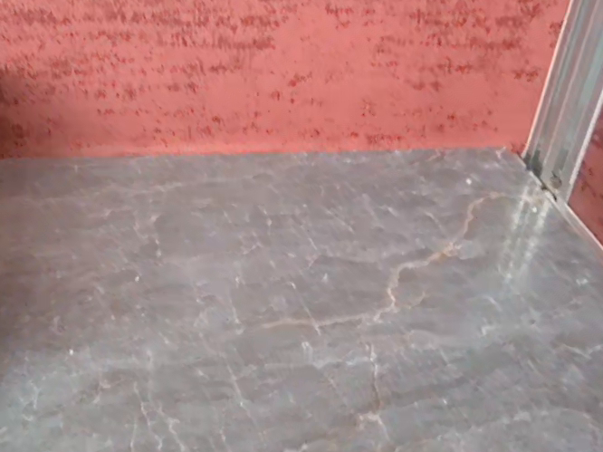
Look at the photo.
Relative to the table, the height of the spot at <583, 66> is 6 centimeters.
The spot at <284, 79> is 4 centimeters above the table.
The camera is 23 centimeters above the table.
